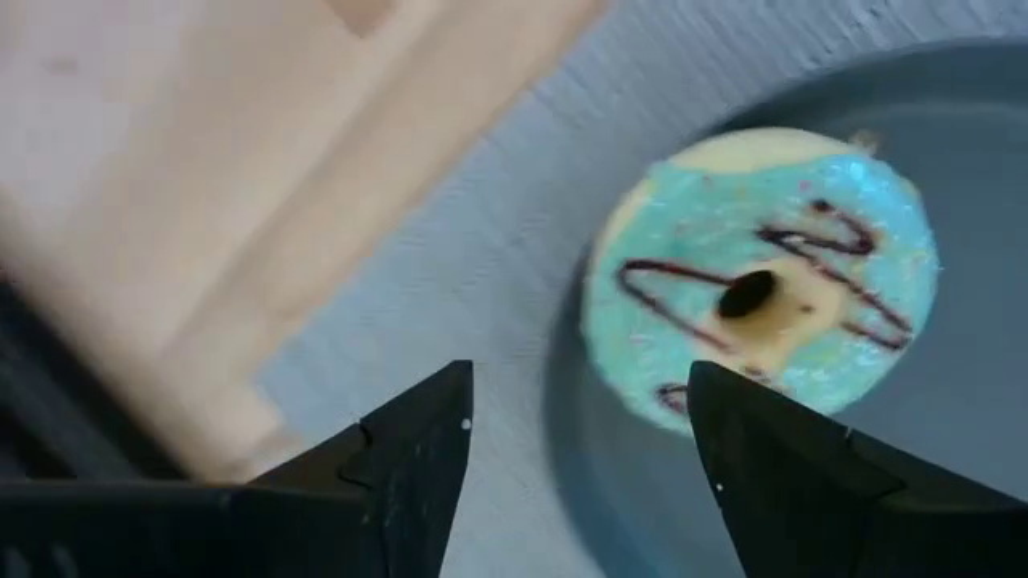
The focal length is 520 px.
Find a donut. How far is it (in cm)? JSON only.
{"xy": [762, 273], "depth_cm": 12.6}
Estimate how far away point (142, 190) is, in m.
0.195
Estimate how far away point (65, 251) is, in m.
0.210
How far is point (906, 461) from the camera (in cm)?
6.2
